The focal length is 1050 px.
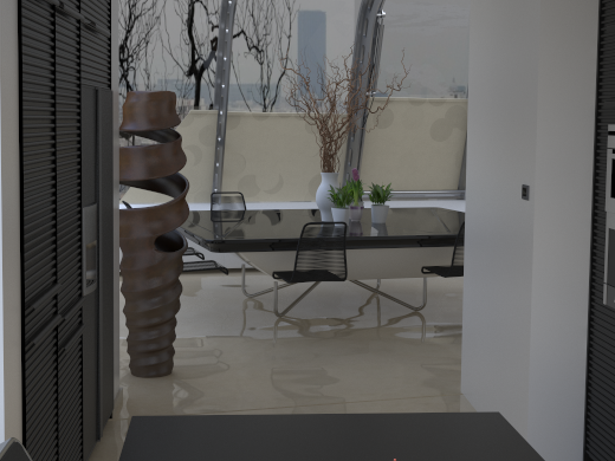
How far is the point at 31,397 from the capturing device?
3.68 m

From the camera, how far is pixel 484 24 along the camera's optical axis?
5.88 metres

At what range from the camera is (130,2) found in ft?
34.8

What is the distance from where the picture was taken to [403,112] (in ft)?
39.1

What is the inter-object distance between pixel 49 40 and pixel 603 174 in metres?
2.51

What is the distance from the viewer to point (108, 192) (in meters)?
5.50

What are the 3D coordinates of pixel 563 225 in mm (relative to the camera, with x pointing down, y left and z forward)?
(-25, -1193, 4887)

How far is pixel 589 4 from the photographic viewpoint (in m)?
4.79

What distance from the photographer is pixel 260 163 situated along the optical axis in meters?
11.7

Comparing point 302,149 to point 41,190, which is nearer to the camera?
point 41,190

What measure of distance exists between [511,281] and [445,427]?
261 cm

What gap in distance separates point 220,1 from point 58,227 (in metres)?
7.15

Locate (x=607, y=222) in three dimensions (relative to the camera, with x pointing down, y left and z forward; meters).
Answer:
(-0.04, -1.34, 4.70)

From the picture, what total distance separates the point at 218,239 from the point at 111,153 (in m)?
2.30

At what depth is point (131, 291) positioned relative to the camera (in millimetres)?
6620

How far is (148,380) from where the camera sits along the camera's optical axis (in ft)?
21.9

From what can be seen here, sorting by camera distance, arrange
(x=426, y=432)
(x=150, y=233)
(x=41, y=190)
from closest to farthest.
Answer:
(x=426, y=432) → (x=41, y=190) → (x=150, y=233)

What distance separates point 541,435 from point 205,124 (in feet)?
23.0

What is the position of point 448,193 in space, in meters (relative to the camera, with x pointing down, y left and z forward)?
(-0.44, -1.67, 12.41)

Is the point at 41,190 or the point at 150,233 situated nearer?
the point at 41,190

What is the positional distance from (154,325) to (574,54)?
320 cm

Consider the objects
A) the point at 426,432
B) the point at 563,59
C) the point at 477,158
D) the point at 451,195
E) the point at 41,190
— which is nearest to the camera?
the point at 426,432

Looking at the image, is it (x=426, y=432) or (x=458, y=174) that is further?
(x=458, y=174)
